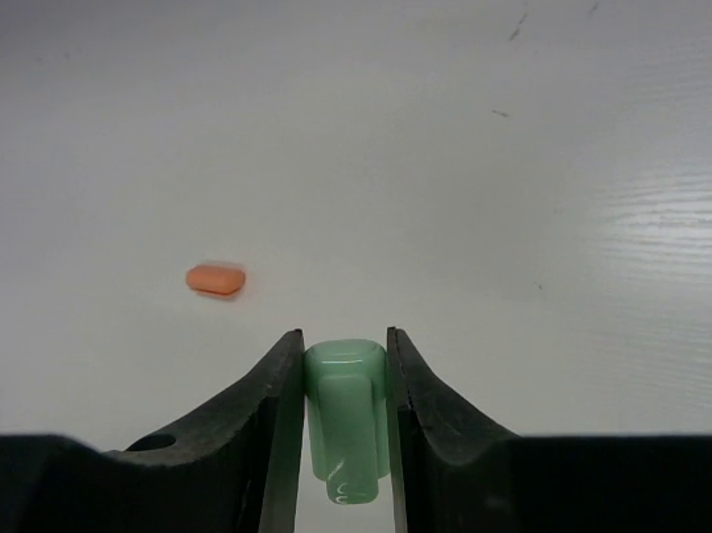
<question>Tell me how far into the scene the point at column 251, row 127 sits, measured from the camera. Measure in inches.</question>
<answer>16.2 in</answer>
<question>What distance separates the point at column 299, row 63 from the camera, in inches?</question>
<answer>15.7 in</answer>
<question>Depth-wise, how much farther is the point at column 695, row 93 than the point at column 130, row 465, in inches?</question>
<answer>8.8 in</answer>
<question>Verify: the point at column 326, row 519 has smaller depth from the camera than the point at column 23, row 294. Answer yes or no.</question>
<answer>yes</answer>
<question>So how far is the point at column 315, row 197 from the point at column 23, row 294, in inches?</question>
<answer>13.6 in</answer>
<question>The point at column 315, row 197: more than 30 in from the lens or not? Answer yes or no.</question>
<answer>no</answer>
